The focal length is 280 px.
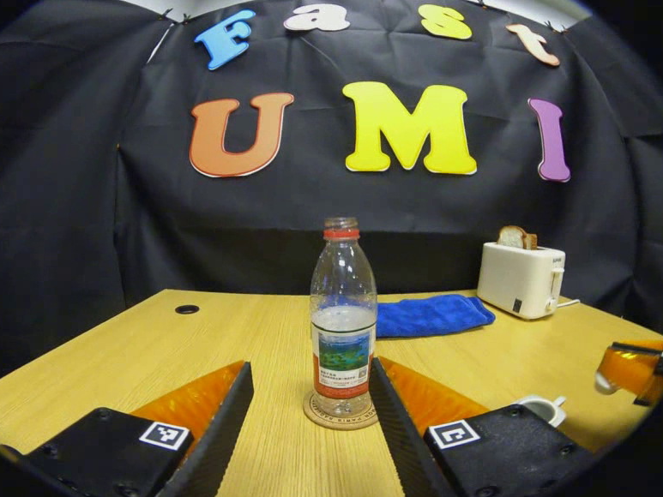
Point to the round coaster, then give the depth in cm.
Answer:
(340, 416), 20.1 cm

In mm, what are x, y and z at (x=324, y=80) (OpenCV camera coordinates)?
(-11, -513, 598)

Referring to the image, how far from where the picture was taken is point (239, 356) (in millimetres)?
327

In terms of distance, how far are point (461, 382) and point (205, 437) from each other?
29.7cm

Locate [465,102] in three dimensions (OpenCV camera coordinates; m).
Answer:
(0.376, -0.456, 0.582)

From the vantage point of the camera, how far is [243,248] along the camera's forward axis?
61.3cm

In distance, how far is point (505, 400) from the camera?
20.8cm

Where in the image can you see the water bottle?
[342,315]

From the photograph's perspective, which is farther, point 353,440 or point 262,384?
point 262,384

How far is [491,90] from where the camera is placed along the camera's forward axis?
57.1cm

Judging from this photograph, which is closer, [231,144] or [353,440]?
[353,440]

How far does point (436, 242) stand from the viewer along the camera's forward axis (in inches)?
24.24

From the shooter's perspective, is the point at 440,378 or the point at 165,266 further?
the point at 165,266

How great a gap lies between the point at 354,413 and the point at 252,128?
69.0cm

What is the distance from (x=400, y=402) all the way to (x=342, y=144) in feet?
2.034

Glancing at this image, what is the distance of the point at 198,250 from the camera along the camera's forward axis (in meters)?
0.616

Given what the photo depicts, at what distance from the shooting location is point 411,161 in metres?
0.602

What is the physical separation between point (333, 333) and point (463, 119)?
698 millimetres

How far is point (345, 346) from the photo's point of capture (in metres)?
0.206
